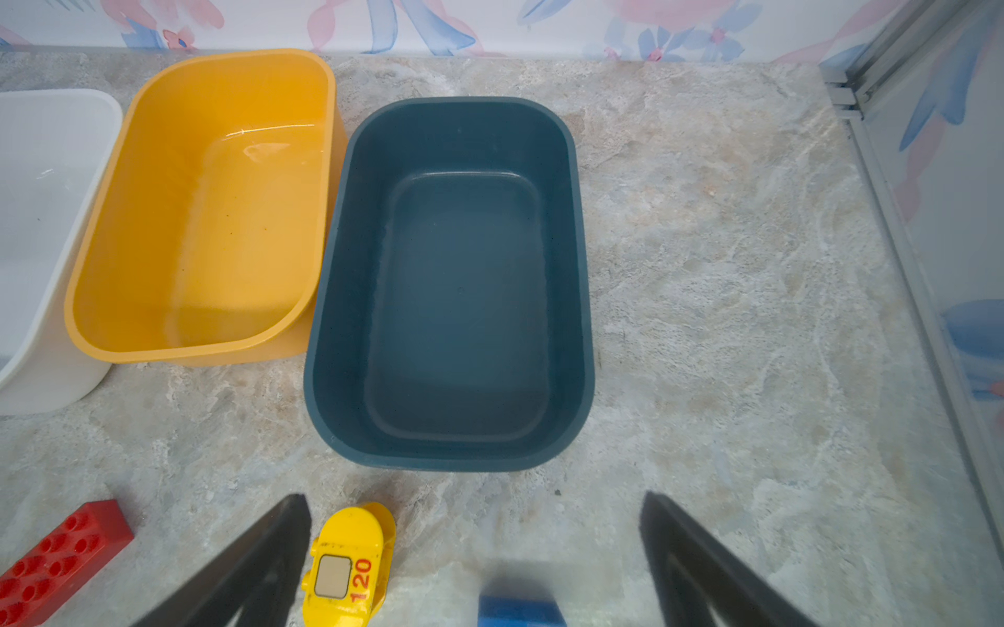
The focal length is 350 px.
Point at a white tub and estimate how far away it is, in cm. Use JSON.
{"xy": [60, 127], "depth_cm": 32.9}
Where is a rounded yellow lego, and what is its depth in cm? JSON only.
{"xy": [346, 578], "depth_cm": 19.6}
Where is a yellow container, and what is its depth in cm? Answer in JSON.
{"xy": [196, 270], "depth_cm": 29.6}
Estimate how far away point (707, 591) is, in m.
0.07
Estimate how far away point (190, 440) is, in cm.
25.5
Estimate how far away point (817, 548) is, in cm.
21.8
